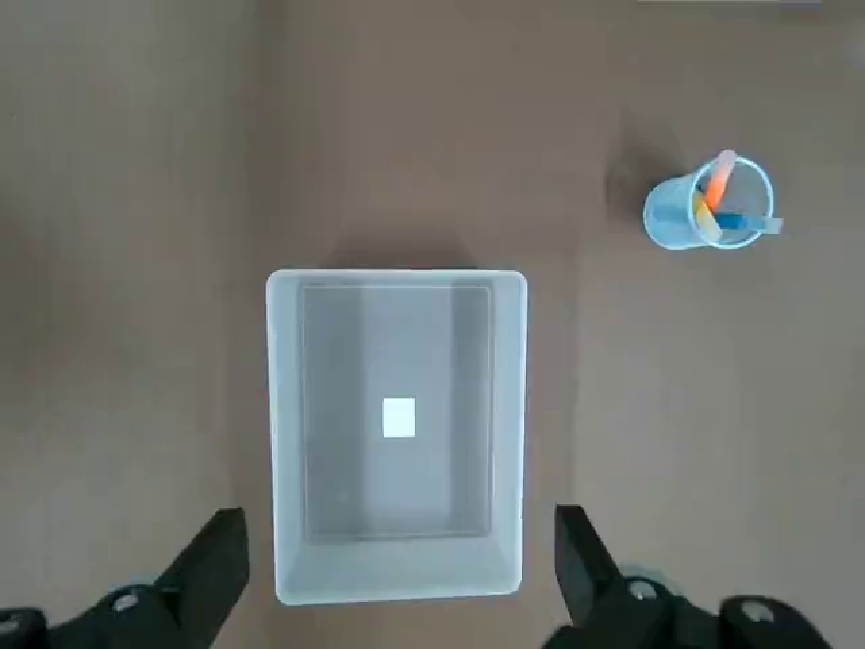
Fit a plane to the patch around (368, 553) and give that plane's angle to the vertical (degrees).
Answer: 7
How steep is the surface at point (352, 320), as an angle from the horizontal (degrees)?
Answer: 1
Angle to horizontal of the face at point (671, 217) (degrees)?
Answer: 88
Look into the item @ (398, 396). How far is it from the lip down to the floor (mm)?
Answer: 94
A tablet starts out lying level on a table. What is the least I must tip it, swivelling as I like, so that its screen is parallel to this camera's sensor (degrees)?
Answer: 7
